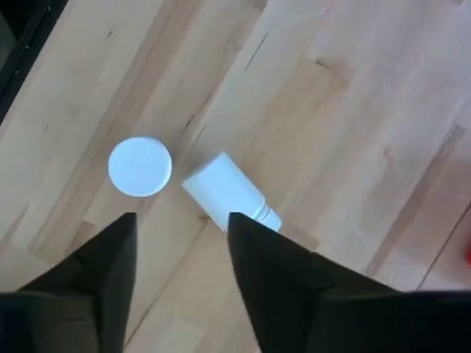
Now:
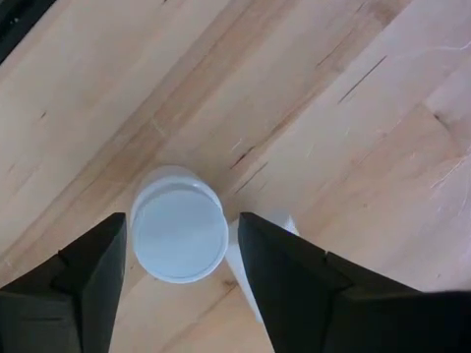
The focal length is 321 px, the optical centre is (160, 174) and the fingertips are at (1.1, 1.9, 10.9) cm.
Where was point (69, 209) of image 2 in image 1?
[77, 191]
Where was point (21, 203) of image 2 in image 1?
[43, 193]
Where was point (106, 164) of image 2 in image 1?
[94, 154]
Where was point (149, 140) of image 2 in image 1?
[120, 129]
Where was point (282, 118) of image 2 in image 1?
[209, 91]
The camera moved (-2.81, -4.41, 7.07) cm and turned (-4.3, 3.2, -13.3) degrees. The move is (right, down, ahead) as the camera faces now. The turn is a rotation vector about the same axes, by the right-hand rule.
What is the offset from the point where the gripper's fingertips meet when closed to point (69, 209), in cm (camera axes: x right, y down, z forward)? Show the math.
In image 1: (77, 191)
Lens distortion: small
Without the rotation = (77, 191) rotated by (4.3, -3.2, 13.3) degrees = (59, 145)
Parallax in y = 145 - 209 = -64 px
Pixels from centre = 145 - 174 = -29 px
Depth = (focal length * move down - pixels from centre * move ahead) / parallax = (321 * (-4.41) - (-29) * 7.07) / (-64) = (-1415.61 - (-205.03)) / (-64) = -1210.58 / (-64) = 18.9 cm
Right of the camera = (x - centre x) * depth / focal length = (69 - 160) * 18.9 / 321 = -5.4 cm
Down from the camera = (y - centre y) * depth / focal length = (209 - 174) * 18.9 / 321 = 2.1 cm
From the fingertips = (right, down, depth) - fingertips = (-5.4, 2.1, 18.9) - (1.1, 1.9, 10.9) = (-6.5, 0.2, 8.0) cm
If I closed now, would that point be between the fingertips? no
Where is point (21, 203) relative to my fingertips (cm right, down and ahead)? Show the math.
In image 1: (43, 193)
Lens distortion: small
Without the rotation = (43, 193) rotated by (4.3, -3.2, 13.3) degrees = (24, 139)
Parallax in y = 139 - 203 = -64 px
Pixels from centre = 139 - 174 = -35 px
Depth = (focal length * move down - pixels from centre * move ahead) / parallax = (321 * (-4.41) - (-35) * 7.07) / (-64) = (-1415.61 - (-247.45)) / (-64) = -1168.16 / (-64) = 18.3 cm
Right of the camera = (x - centre x) * depth / focal length = (21 - 160) * 18.3 / 321 = -7.9 cm
Down from the camera = (y - centre y) * depth / focal length = (203 - 174) * 18.3 / 321 = 1.7 cm
From the fingertips = (right, down, depth) - fingertips = (-7.9, 1.7, 18.3) - (1.1, 1.9, 10.9) = (-9.0, -0.2, 7.4) cm
If I closed now, would that point be between the fingertips? no
